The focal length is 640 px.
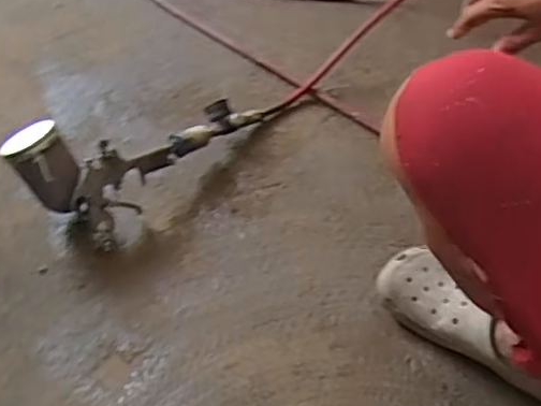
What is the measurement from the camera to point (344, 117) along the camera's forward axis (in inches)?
43.85

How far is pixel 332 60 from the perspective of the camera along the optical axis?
1162 mm

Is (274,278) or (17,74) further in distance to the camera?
(17,74)

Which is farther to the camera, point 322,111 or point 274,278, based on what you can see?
point 322,111

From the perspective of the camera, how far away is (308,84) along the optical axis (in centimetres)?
114.3

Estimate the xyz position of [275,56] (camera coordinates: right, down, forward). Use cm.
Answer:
(0.9, -28.1, 122.8)

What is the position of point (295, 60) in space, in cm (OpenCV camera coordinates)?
(4.8, -27.3, 123.1)

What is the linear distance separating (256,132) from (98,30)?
381mm

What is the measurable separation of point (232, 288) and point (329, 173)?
0.869ft

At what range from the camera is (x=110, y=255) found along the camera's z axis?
0.90 metres

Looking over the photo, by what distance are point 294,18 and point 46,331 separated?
2.632 ft

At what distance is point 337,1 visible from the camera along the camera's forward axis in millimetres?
1359

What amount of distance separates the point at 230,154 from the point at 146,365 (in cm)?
38.1

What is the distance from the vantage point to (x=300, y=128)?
42.82 inches

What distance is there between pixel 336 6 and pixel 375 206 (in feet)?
1.84

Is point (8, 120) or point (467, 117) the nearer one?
point (467, 117)

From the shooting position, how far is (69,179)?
34.26 inches

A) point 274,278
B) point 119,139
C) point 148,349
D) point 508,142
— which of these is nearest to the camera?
point 508,142

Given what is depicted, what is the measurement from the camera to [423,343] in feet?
2.74

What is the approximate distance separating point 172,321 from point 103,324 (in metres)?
0.09

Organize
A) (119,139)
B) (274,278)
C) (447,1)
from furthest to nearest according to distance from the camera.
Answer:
(447,1) > (119,139) > (274,278)

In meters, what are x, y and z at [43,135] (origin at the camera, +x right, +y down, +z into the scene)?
(-0.298, -0.088, 0.845)

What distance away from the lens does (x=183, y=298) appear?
864 mm
